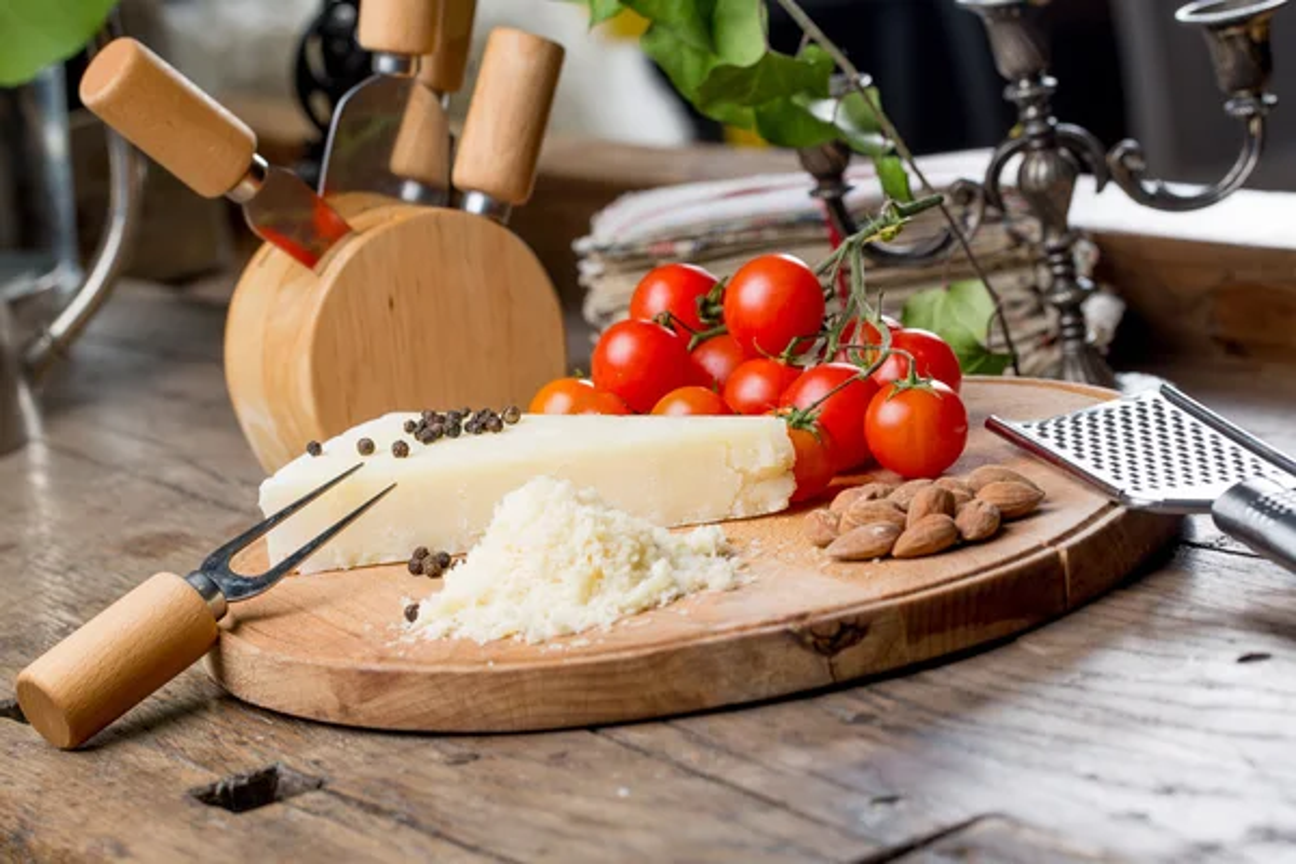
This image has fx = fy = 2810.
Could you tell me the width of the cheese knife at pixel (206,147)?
2.8 cm.
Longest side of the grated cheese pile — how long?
9.3 cm.
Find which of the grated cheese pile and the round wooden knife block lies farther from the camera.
The round wooden knife block.
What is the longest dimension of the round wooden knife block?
12.1 cm.
